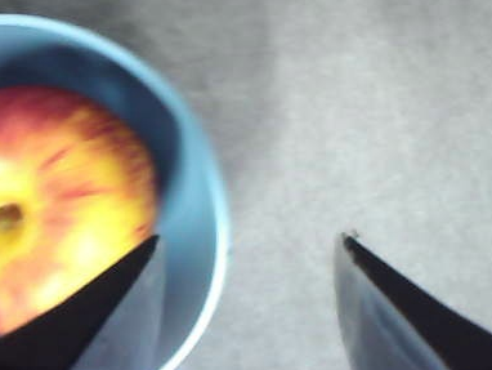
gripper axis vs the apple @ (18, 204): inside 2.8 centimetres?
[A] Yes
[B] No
B
